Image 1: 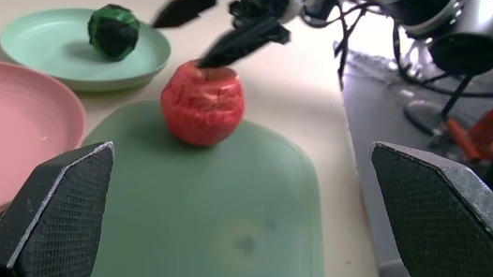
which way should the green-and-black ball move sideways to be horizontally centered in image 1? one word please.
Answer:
right
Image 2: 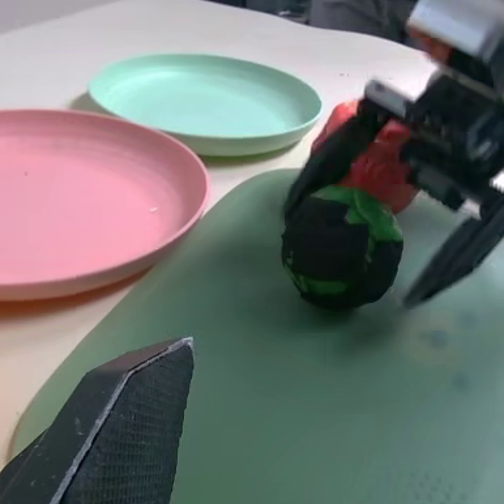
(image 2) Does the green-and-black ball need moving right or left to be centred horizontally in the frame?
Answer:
left
